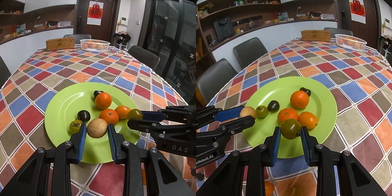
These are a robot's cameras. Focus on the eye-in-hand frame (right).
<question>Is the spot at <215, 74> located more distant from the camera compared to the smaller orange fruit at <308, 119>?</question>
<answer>Yes</answer>
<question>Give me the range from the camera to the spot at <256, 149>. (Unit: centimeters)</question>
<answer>Maybe 7.0 cm.</answer>
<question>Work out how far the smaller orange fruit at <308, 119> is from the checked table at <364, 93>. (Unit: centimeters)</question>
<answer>I'd say 19.9 cm.</answer>
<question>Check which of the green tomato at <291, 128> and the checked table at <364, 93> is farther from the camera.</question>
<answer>The checked table is farther.</answer>
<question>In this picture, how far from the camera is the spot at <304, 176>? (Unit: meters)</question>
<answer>I'd estimate 0.112 m.</answer>
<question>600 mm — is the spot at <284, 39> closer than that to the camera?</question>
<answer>No</answer>
